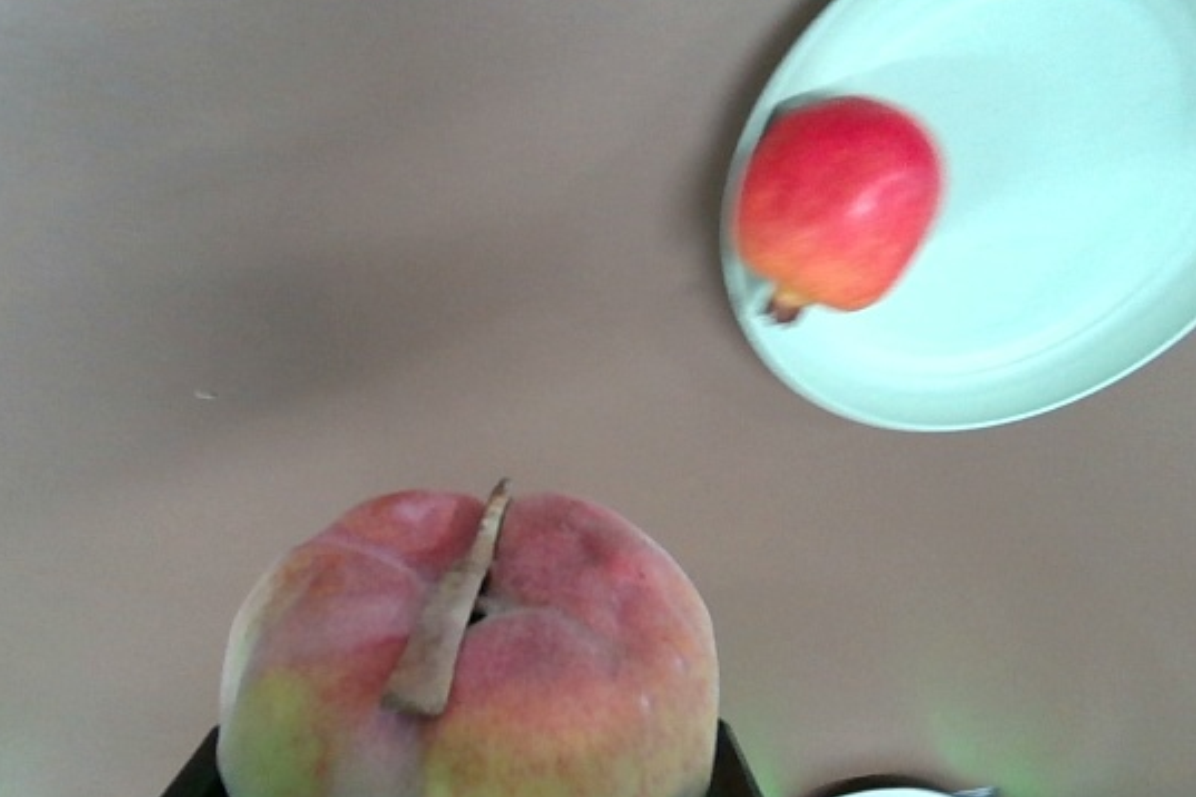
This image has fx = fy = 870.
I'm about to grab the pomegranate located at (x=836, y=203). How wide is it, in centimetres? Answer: 6.7 cm or so.
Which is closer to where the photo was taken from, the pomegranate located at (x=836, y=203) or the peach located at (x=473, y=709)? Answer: Should be the peach.
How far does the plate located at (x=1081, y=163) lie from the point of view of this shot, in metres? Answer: 0.353 m.
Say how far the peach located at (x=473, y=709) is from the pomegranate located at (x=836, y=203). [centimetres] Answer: Somewhere around 24.6 cm.
